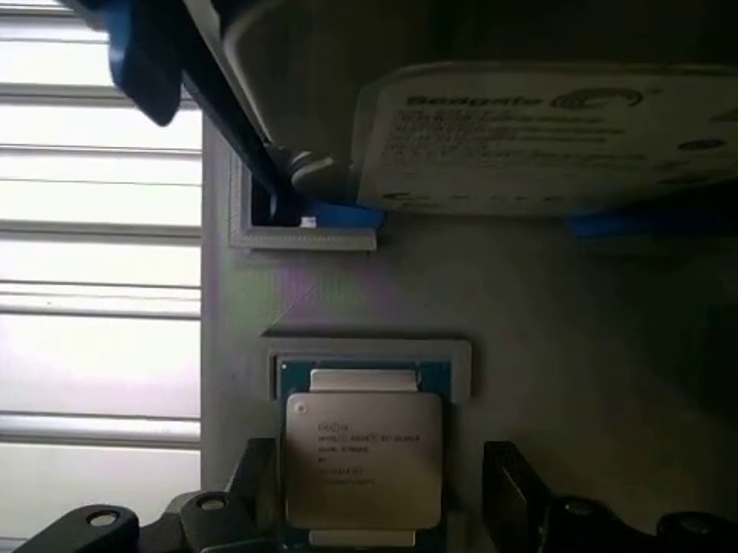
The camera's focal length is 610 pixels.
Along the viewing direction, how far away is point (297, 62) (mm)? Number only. 50
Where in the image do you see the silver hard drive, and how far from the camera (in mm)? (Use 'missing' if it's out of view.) (576, 141), 77 mm
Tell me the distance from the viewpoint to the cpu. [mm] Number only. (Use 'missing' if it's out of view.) 160
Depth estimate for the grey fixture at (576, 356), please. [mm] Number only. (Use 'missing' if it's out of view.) 175
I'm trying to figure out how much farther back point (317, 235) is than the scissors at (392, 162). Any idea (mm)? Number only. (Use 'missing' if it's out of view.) missing
